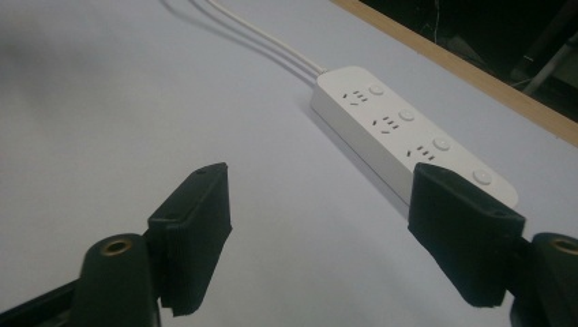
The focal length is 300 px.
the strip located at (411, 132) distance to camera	0.264 m
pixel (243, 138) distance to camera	0.276 m
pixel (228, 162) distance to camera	0.255 m
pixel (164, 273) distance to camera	0.068 m
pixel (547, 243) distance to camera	0.064 m
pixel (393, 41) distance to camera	0.438 m
